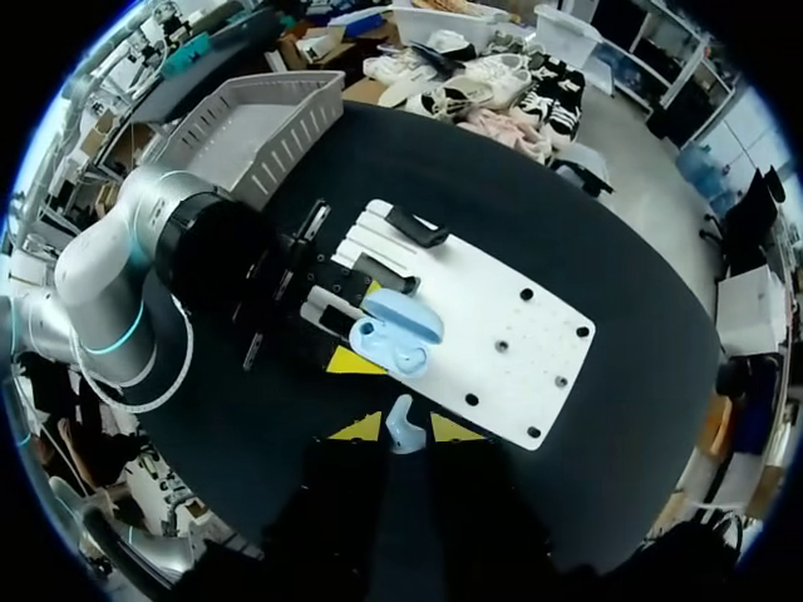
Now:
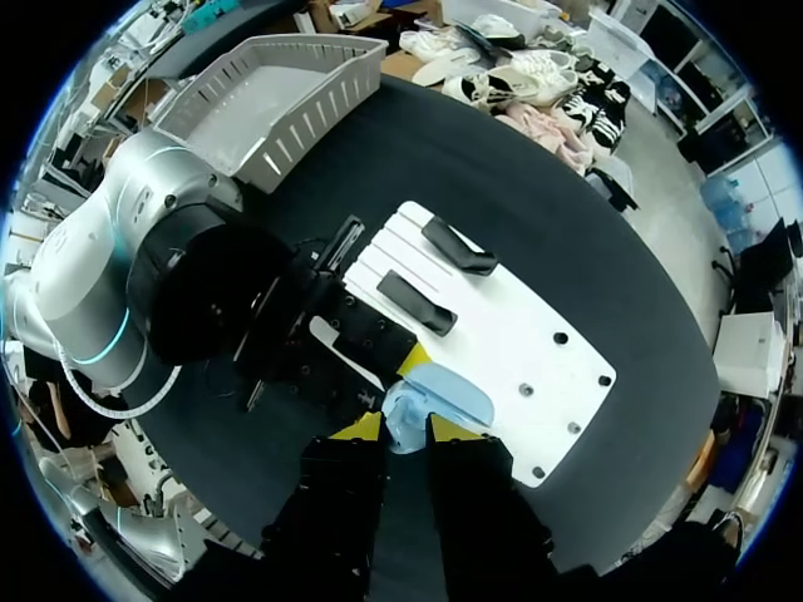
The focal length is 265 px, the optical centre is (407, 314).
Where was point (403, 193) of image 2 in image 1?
[371, 195]
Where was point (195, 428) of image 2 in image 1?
[202, 428]
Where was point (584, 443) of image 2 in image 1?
[576, 398]
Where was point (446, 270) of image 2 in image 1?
[410, 249]
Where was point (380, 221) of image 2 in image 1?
[352, 219]
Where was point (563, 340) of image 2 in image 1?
[529, 295]
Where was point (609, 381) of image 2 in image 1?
[587, 332]
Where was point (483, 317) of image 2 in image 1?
[447, 283]
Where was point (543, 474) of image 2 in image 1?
[539, 433]
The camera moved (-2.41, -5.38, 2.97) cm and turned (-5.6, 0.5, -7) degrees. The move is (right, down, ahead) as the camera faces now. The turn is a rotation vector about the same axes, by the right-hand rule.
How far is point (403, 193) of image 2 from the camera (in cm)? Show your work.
Match in image 1: (371, 195)
Lens distortion: too large to triangulate
Estimated depth ≈ 25.1 cm
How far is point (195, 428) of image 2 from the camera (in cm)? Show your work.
Match in image 1: (202, 428)
Lens distortion: too large to triangulate
Estimated depth ≈ 24.5 cm
